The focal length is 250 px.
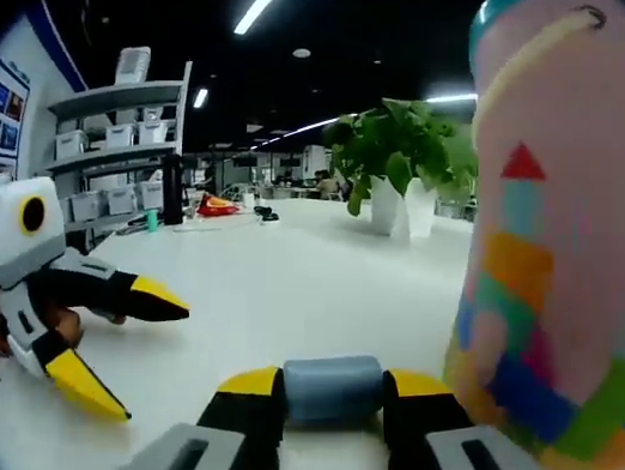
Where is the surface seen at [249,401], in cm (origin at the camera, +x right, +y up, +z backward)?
(-2.2, -5.6, -7.0)

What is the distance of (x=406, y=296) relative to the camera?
0.233m

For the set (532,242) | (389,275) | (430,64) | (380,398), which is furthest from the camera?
(430,64)

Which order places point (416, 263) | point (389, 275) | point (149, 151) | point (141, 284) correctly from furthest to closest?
point (149, 151) → point (416, 263) → point (389, 275) → point (141, 284)

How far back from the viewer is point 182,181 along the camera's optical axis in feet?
2.390

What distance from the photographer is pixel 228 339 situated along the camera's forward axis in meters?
0.163

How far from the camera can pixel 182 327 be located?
0.173 meters

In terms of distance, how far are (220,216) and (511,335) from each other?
85.4cm

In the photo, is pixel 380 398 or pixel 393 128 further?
pixel 393 128

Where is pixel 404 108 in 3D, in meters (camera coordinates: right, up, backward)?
(0.162, 0.234, -0.395)

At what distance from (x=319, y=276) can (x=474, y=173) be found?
0.360 meters

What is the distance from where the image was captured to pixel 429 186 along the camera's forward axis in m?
0.406

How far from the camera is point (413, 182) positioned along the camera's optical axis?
47.4 centimetres

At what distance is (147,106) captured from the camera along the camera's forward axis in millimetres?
2009

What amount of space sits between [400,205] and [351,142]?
165 mm

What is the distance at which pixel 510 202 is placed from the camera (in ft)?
0.232

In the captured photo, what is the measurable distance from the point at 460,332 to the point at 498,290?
4.2 cm

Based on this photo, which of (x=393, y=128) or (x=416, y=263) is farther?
(x=393, y=128)

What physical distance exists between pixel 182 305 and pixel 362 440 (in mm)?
143

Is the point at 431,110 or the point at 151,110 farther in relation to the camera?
the point at 151,110

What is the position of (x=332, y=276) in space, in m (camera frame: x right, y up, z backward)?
(0.023, -0.048, -0.288)

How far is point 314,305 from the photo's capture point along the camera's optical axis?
219mm

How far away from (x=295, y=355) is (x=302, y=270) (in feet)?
0.537
